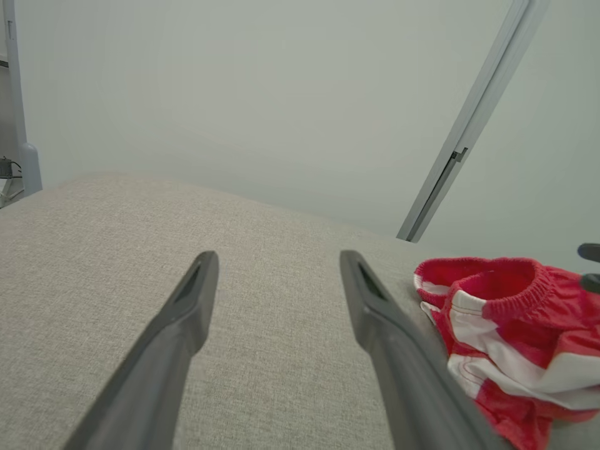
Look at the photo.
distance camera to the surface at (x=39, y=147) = 72.3 cm
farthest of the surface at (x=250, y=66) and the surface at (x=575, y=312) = the surface at (x=250, y=66)
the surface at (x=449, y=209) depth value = 78.8 cm
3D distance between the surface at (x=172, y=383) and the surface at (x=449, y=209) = 83.3 cm
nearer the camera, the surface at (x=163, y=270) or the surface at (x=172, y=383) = the surface at (x=172, y=383)
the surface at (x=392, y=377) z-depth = 6.5 cm
